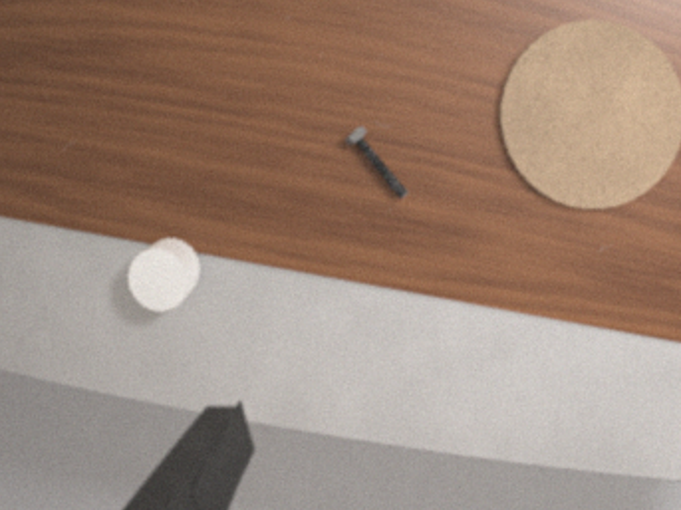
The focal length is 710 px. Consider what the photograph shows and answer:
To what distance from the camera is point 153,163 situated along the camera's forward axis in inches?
14.16

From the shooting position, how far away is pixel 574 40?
329 mm

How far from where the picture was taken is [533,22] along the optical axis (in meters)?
0.33

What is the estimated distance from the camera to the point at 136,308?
0.38 meters

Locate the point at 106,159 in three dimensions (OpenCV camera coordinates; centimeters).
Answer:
(-12.4, -5.0, 36.1)

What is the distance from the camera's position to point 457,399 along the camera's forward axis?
1.244 feet

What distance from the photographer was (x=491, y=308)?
0.37 meters

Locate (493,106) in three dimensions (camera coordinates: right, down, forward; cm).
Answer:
(7.3, -7.4, 34.3)

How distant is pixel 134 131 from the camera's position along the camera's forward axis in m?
0.36

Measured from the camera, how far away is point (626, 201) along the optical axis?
0.34 meters
